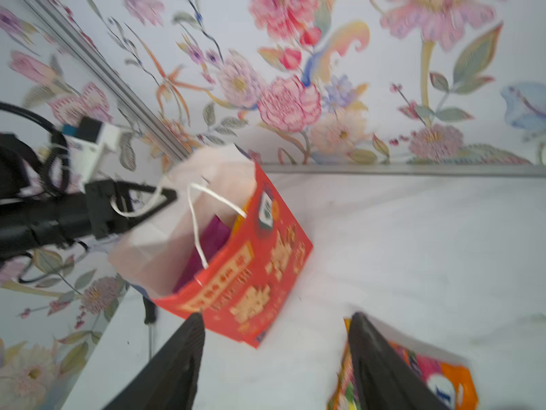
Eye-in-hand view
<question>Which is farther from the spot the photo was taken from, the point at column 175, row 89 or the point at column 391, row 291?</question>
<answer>The point at column 175, row 89.</answer>
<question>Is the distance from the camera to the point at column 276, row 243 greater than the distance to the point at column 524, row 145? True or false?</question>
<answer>False.</answer>
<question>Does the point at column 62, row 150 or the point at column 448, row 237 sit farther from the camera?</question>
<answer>The point at column 448, row 237.</answer>
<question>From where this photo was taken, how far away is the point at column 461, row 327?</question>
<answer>About 33.1 centimetres.</answer>
